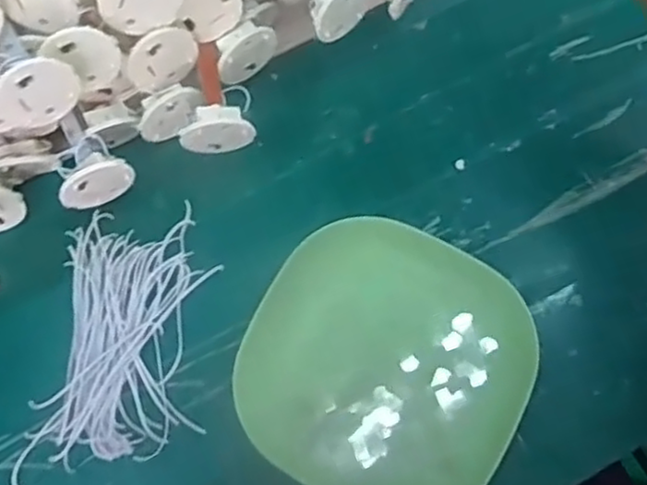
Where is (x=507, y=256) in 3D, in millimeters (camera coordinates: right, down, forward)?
(107, 8, 406)

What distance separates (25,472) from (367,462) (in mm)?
182

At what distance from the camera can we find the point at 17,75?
32.0 centimetres

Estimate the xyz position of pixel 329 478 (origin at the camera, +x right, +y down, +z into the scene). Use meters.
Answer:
(0.003, 0.121, 0.353)

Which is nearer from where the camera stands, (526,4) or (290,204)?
(290,204)

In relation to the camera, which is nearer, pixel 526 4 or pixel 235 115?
pixel 235 115

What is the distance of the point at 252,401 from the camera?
0.354m

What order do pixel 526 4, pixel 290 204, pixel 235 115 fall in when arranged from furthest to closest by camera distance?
pixel 526 4
pixel 290 204
pixel 235 115

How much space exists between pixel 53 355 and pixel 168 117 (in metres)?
0.154

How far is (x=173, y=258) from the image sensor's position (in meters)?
0.397

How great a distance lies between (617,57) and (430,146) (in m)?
0.128

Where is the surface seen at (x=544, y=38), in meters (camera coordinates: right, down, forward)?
(0.137, -0.126, 0.442)

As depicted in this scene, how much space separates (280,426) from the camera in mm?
356

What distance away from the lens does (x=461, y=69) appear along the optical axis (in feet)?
1.431

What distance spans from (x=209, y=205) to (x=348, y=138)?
9.2 centimetres

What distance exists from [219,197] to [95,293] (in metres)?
0.088

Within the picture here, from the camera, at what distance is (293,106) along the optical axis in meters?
0.426

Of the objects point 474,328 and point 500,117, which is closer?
point 474,328

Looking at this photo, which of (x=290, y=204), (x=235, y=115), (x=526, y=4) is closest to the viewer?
(x=235, y=115)

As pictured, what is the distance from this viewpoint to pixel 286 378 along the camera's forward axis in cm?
36.6

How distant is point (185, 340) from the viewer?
38.8 centimetres

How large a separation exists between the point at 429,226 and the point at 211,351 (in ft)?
0.471

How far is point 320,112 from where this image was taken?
42.6 cm
